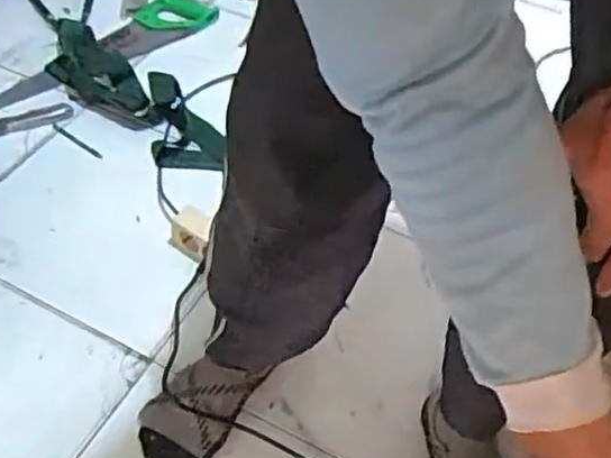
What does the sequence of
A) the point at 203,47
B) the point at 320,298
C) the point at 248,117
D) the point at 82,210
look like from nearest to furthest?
the point at 248,117 → the point at 320,298 → the point at 82,210 → the point at 203,47

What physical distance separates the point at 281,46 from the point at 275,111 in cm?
5.5

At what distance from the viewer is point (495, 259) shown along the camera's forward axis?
40.8cm

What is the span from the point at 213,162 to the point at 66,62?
375 millimetres

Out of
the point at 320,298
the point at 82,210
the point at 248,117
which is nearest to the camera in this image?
the point at 248,117

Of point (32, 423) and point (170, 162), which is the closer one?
point (32, 423)

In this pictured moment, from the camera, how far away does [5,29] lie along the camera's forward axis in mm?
1372

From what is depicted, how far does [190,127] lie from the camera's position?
1.190 metres

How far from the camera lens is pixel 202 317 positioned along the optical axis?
0.969 metres

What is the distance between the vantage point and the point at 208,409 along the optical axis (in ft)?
2.787

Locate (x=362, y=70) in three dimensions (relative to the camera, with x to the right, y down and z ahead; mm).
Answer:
(29, -82, 388)

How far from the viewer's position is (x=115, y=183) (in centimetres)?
116.8

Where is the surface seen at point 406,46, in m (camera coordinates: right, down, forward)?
(0.049, -0.090, 0.372)

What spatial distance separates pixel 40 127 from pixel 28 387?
497 mm

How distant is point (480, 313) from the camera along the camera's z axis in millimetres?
410

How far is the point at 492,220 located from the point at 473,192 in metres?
0.019

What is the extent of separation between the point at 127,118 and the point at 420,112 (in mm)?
918

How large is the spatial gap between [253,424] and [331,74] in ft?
1.909

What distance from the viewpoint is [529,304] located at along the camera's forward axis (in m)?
0.405

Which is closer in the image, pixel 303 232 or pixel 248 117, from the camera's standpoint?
pixel 248 117

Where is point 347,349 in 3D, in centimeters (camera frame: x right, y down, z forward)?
(5.7, 16.5, 97.7)

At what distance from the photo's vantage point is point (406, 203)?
1.394ft

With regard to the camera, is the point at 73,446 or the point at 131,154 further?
the point at 131,154
